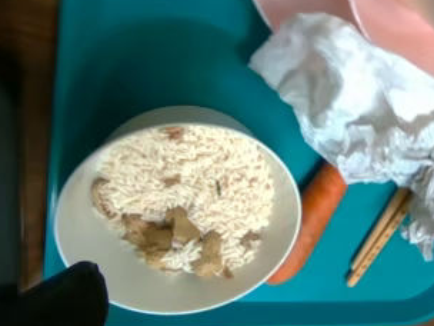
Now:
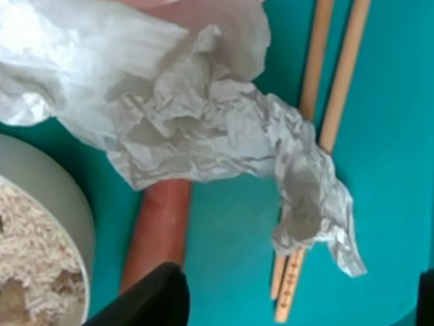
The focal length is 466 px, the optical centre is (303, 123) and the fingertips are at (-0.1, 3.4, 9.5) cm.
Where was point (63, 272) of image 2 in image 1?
[249, 232]
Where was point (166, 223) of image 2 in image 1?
[329, 206]
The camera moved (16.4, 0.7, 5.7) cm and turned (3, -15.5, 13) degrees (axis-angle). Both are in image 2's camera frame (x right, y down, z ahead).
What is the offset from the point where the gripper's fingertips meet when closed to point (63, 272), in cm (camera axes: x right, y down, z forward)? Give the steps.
In image 1: (249, 232)
Lens distortion: small
Without the rotation = (249, 232) rotated by (-3, 15.5, -13) degrees = (405, 255)
Disparity in x = 405 - 63 = 342 px
Pixels from centre = 405 - 303 = 102 px
Depth = (focal length * move right - pixels from centre * move ahead) / disparity = (466 * 16.4 - 102 * 5.7) / 342 = (7642.4 - 581.4) / 342 = 7061 / 342 = 20.6 cm
Right of the camera: about -10.8 cm
Down from the camera: about 6.7 cm
From the fingertips = (right, down, depth) - fingertips = (-10.8, 6.7, 20.6) - (-0.1, 3.4, 9.5) = (-10.7, 3.3, 11.1) cm
If I closed now, would that point be between the fingertips? no
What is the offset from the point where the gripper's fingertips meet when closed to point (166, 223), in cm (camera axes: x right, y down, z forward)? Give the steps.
In image 1: (329, 206)
Lens distortion: small
Without the rotation = (329, 206) rotated by (-3, 15.5, -13) degrees = (483, 214)
Disparity in x = 483 - 166 = 317 px
Pixels from centre = 483 - 303 = 180 px
Depth = (focal length * move right - pixels from centre * move ahead) / disparity = (466 * 16.4 - 180 * 5.7) / 317 = (7642.4 - 1026) / 317 = 6616.4 / 317 = 20.9 cm
Right of the camera = (x - centre x) * depth / focal length = (166 - 303) * 20.9 / 466 = -6.1 cm
Down from the camera = (y - centre y) * depth / focal length = (223 - 123) * 20.9 / 466 = 4.5 cm
From the fingertips = (right, down, depth) - fingertips = (-6.1, 4.5, 20.9) - (-0.1, 3.4, 9.5) = (-6.0, 1.1, 11.4) cm
If I closed now, would that point be between the fingertips? no
